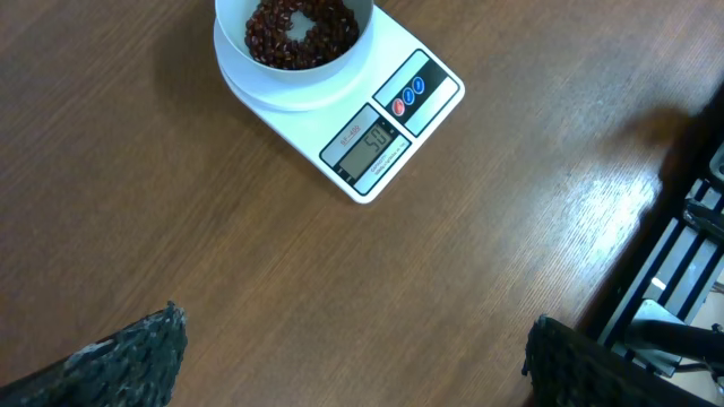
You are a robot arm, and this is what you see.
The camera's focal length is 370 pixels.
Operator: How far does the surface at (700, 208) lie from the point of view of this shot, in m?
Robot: Close to 0.330 m.
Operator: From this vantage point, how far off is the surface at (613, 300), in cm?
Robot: Depth: 32.7 cm.
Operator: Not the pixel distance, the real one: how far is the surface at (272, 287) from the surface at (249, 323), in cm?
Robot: 3.6 cm or so.
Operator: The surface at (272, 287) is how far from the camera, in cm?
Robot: Approximately 32.6 cm.
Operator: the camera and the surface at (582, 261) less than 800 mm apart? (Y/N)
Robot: Y
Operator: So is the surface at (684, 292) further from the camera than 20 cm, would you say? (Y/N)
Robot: Y
